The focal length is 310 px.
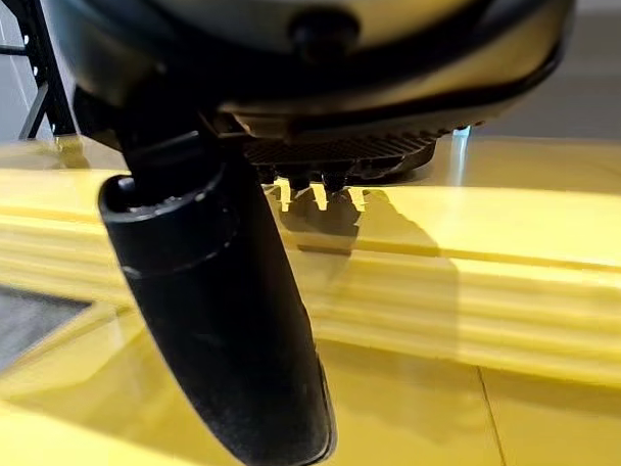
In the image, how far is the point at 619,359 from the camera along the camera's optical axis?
104 millimetres

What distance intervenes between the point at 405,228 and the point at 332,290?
0.04m

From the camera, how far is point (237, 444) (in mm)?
80

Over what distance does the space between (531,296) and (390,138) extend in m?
0.08

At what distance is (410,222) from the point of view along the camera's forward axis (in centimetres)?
12.6

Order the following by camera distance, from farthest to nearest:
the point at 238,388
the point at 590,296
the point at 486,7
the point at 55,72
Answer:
the point at 55,72, the point at 590,296, the point at 238,388, the point at 486,7

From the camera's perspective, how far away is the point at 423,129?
65 mm

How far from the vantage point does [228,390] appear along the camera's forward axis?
73mm

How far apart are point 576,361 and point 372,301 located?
7.4 cm

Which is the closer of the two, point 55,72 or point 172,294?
point 172,294

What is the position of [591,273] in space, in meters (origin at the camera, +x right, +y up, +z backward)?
(0.093, -0.013, -0.103)

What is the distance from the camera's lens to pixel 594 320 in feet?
0.34

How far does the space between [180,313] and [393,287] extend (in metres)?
0.07

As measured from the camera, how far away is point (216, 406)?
74 millimetres

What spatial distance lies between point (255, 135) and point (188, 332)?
0.144ft

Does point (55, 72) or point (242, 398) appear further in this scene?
point (55, 72)

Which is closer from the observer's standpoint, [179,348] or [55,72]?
[179,348]

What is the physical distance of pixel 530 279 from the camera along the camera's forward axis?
104mm

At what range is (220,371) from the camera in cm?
7.0

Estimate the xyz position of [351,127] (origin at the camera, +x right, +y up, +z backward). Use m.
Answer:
(0.008, 0.021, -0.061)

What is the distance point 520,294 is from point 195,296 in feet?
0.34

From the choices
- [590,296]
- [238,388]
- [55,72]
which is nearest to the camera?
[238,388]

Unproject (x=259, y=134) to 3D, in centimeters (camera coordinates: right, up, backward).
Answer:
(-1.0, 2.0, -6.3)
